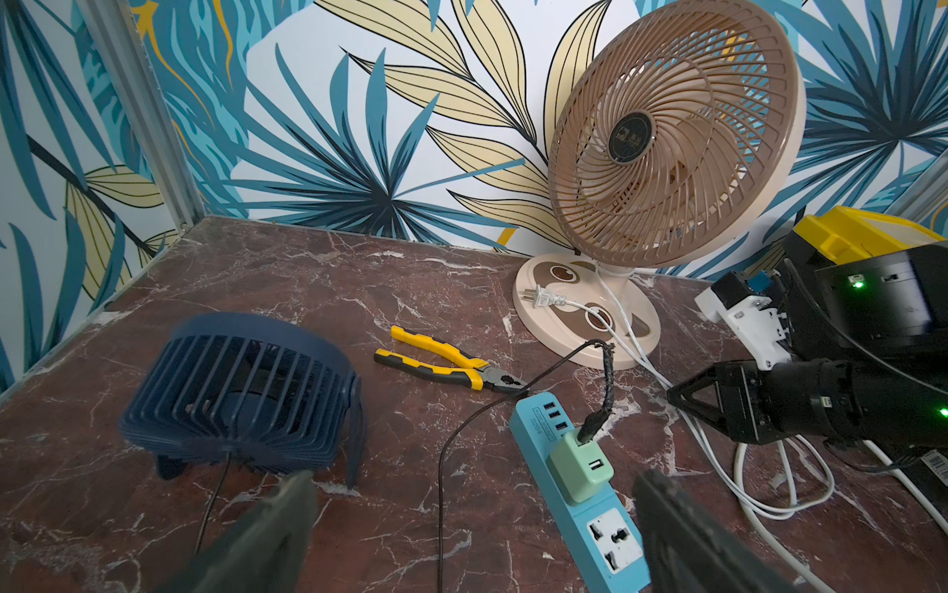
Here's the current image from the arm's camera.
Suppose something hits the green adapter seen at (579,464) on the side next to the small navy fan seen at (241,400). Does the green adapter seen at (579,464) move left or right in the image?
Right

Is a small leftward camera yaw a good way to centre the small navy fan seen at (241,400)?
Yes

